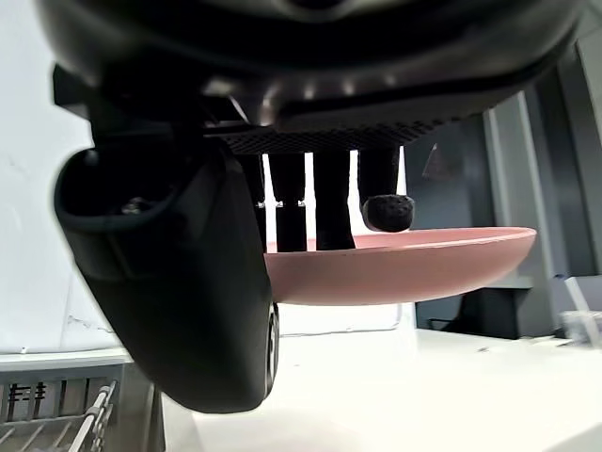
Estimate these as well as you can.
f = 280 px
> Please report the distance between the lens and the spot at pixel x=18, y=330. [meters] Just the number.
0.481
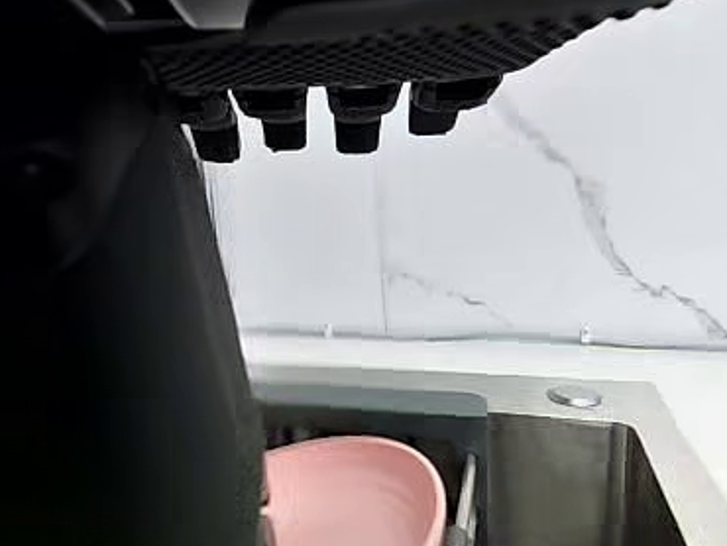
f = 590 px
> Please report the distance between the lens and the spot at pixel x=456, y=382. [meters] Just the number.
0.404
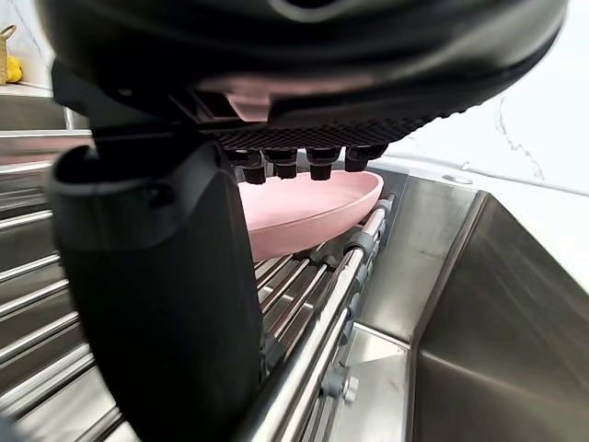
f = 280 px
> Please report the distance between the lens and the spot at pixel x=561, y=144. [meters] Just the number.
0.350
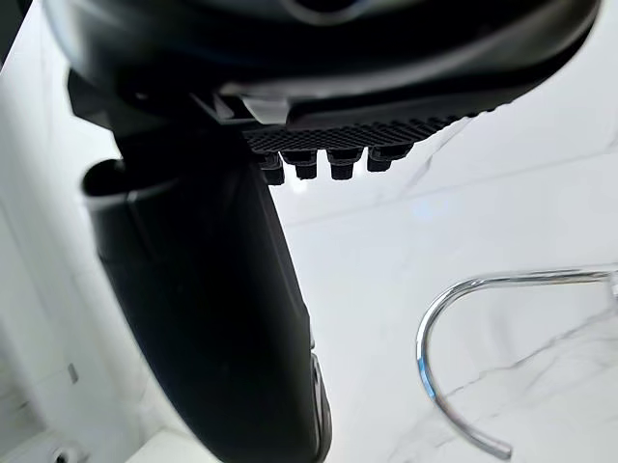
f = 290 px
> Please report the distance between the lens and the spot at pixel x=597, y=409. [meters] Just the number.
0.445
